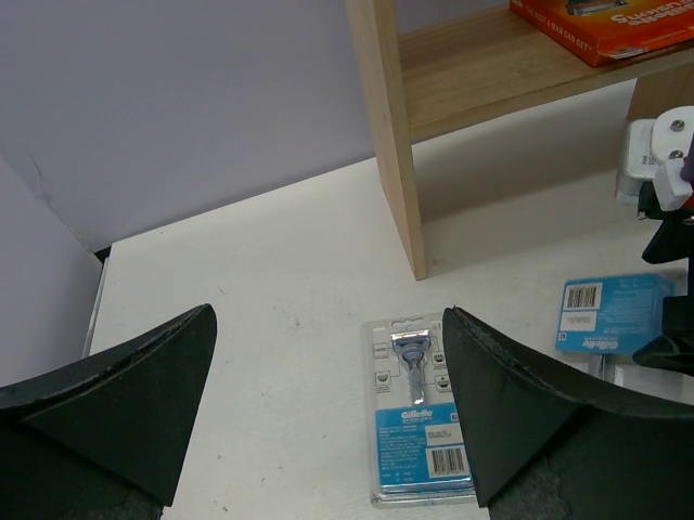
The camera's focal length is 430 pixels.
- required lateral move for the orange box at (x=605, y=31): Right
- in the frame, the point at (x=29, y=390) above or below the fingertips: Below
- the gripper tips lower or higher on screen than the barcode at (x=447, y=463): Higher
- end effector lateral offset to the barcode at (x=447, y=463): 9.4 cm right
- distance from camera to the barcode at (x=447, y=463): 36.7 cm
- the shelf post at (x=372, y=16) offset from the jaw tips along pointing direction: 26.2 cm
